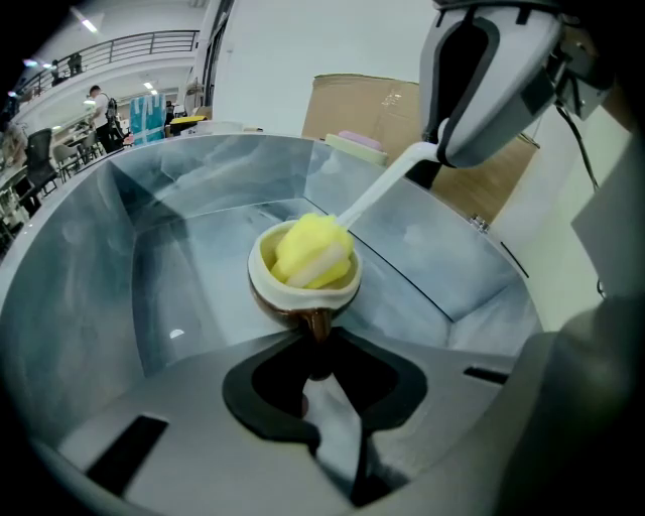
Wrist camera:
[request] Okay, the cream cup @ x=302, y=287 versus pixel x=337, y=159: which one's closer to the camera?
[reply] The cream cup @ x=302, y=287.
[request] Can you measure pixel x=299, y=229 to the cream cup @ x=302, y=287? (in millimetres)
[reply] 43 millimetres.
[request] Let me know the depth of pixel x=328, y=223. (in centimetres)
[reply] 10.8 centimetres.
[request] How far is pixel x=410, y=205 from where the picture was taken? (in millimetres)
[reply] 191 millimetres.
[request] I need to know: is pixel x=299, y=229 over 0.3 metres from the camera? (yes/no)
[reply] No.
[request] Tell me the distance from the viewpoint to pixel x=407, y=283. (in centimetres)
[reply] 23.2 centimetres.
